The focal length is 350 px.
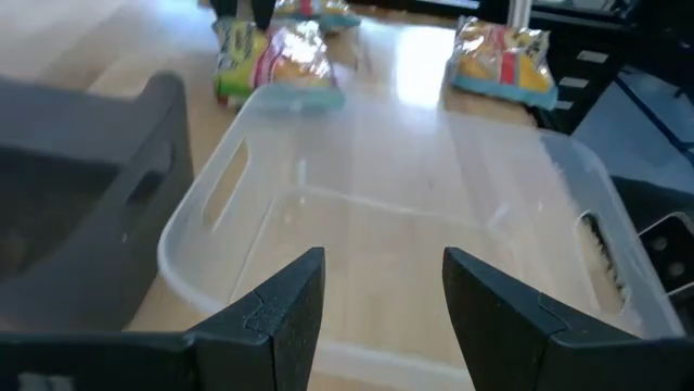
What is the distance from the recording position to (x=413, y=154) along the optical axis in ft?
1.005

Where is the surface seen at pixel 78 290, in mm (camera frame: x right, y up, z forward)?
(-111, -37, 142)

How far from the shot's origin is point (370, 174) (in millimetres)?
284

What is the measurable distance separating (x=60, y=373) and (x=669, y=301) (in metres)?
0.291

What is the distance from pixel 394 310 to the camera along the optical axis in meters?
0.210

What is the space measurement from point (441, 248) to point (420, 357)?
78mm

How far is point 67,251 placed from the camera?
5.18 inches

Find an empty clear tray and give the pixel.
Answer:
[412,218]

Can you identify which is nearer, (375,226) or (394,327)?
(394,327)

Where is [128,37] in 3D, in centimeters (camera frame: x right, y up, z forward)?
(-23.8, 17.3, 37.3)

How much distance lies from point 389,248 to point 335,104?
0.157 metres

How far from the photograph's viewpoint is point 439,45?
0.460 meters

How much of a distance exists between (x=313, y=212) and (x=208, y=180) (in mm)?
82

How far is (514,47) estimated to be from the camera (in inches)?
15.19

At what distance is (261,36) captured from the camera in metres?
0.320

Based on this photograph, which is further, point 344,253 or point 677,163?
point 677,163

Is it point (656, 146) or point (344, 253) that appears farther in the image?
point (656, 146)

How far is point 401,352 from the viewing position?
7.63 inches
